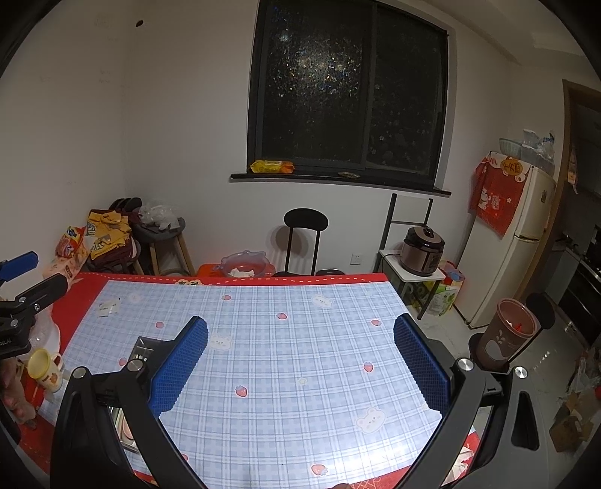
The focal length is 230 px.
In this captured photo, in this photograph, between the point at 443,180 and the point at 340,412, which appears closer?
the point at 340,412

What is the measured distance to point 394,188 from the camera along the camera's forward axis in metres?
1.436

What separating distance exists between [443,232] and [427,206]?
1.088ft

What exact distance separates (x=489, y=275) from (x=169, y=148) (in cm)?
234.6

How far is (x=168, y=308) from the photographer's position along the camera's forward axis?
60.1 cm

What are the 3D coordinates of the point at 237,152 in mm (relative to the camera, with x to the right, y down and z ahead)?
(-357, -560, 1218)

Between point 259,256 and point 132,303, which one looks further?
point 259,256

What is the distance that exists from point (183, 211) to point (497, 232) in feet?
7.147

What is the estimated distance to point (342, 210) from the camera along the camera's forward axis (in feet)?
4.845

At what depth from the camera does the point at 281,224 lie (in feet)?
4.831

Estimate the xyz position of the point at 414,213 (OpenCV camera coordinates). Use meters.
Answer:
(0.858, -0.270, 1.551)

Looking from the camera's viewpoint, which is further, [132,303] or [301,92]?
[301,92]

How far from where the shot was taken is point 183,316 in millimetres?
580

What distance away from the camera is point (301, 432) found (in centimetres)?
34.6

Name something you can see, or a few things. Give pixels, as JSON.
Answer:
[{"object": "yellow cup", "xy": [45, 369]}]

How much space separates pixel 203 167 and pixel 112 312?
974 mm

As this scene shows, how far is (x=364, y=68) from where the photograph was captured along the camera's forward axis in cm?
111.2

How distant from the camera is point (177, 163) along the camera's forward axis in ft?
3.870
